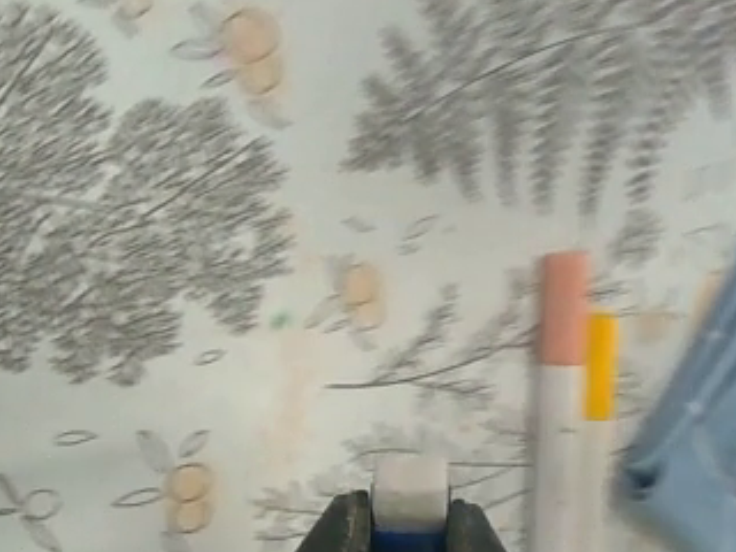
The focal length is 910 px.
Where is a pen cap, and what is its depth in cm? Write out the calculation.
Location: (601, 323)
Opposite edges: (599, 420), (603, 314)
Apparent size = sqrt((603 - 599)^2 + (420 - 314)^2) = 106 px
Physical size ≈ 3.1 cm
Distance from the camera = focal length * physical size / apparent size = 910 * 3.1 / 106 = 26.6 cm
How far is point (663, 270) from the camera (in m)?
0.281
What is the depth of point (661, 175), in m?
0.270
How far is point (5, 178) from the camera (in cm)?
16.5
